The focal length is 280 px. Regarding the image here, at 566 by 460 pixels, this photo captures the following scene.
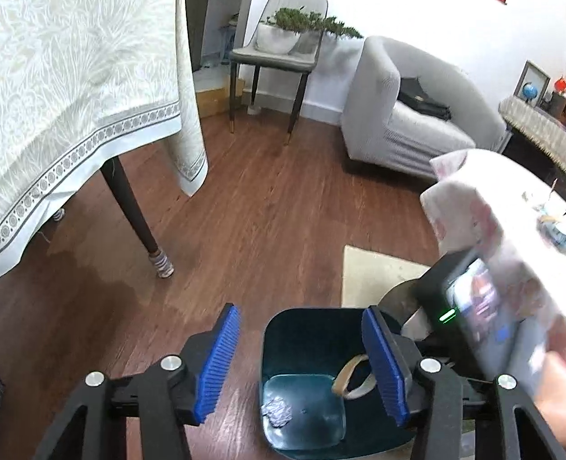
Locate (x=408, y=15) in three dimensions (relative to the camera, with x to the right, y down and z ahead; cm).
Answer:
(69.9, -126.4, 112.4)

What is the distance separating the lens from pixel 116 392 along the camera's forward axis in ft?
0.222

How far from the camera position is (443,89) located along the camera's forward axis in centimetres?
120.2

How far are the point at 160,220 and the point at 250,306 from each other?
43.2cm

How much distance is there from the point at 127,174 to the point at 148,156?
0.154 meters

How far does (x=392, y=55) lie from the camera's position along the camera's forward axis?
1193 mm

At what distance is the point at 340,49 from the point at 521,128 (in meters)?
1.197

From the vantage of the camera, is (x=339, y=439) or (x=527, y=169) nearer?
(x=339, y=439)

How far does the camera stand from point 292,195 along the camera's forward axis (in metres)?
1.062

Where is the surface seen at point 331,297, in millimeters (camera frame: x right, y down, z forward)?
(134, 189, 756)

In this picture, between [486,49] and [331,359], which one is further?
[486,49]

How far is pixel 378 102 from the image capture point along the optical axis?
954 mm

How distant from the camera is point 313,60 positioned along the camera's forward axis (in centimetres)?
117.4

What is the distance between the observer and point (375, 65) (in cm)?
90.4

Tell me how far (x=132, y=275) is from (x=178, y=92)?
0.533 metres

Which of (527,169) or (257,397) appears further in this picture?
(527,169)

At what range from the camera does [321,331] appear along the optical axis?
45.1 cm
